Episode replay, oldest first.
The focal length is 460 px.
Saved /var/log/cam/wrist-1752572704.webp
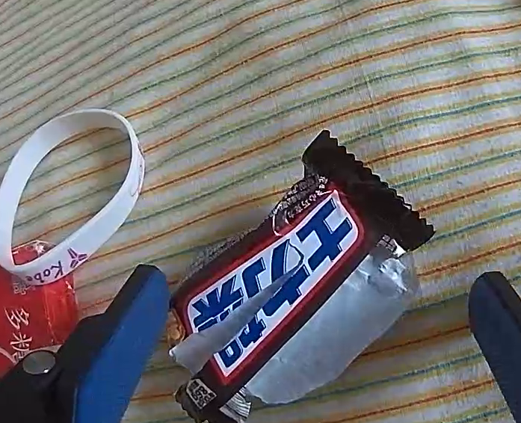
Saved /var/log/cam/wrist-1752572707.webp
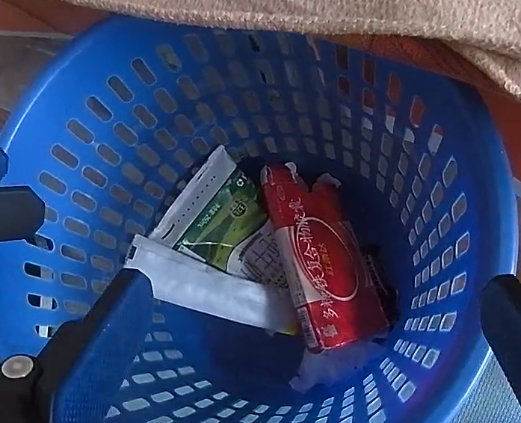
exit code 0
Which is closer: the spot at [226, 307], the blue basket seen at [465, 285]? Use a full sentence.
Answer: In the comparison between the spot at [226, 307] and the blue basket seen at [465, 285], the closer to the camera is the blue basket seen at [465, 285].
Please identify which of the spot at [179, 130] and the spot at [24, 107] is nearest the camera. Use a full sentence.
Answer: Measured from the camera, the closer of the spot at [179, 130] and the spot at [24, 107] is the spot at [24, 107].
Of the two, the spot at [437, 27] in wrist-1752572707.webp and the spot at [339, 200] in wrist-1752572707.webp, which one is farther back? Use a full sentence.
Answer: Between the spot at [437, 27] in wrist-1752572707.webp and the spot at [339, 200] in wrist-1752572707.webp, the one lying at greater depth is the spot at [339, 200] in wrist-1752572707.webp.
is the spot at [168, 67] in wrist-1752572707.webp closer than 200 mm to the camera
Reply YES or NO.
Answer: NO
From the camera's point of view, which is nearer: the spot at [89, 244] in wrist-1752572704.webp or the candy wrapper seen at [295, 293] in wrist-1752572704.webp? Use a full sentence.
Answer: Between the candy wrapper seen at [295, 293] in wrist-1752572704.webp and the spot at [89, 244] in wrist-1752572704.webp, the nearer to the camera turns out to be the candy wrapper seen at [295, 293] in wrist-1752572704.webp.
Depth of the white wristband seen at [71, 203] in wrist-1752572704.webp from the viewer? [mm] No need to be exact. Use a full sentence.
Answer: Seen from the camera, the white wristband seen at [71, 203] in wrist-1752572704.webp lies at a depth of 177 mm.
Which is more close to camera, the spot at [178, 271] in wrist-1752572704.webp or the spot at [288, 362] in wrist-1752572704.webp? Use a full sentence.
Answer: Of the spot at [178, 271] in wrist-1752572704.webp and the spot at [288, 362] in wrist-1752572704.webp, the camera is closer to the spot at [288, 362] in wrist-1752572704.webp.
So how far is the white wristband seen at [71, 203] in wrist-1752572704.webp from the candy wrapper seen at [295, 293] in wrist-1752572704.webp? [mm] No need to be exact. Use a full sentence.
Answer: The straight-line distance between the white wristband seen at [71, 203] in wrist-1752572704.webp and the candy wrapper seen at [295, 293] in wrist-1752572704.webp is 106 mm.
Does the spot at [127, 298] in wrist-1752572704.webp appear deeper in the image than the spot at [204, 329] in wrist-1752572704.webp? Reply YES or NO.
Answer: NO
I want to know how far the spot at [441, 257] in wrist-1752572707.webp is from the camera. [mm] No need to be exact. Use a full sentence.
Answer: The range from the camera to the spot at [441, 257] in wrist-1752572707.webp is 232 mm.
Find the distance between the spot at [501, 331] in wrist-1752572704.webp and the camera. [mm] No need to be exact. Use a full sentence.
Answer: The z-distance from the camera to the spot at [501, 331] in wrist-1752572704.webp is 90 mm.
